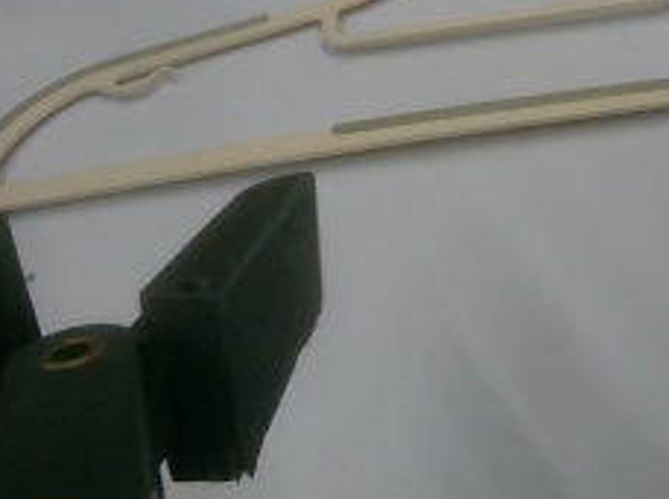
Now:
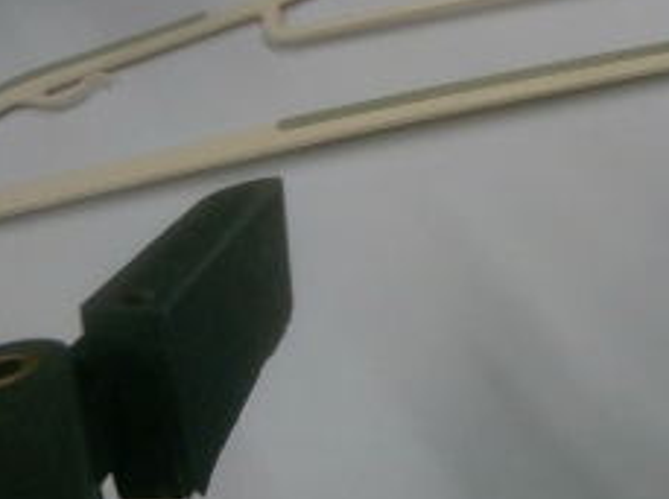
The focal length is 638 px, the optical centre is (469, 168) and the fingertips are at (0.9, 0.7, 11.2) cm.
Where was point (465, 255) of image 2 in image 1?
[498, 265]
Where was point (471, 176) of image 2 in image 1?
[511, 191]
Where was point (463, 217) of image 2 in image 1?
[499, 229]
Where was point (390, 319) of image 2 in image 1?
[420, 320]
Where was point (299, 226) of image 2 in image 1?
[336, 224]
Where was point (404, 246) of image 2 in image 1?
[441, 253]
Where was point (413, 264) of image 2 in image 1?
[448, 270]
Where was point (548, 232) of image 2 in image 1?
[580, 249]
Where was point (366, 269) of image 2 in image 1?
[404, 272]
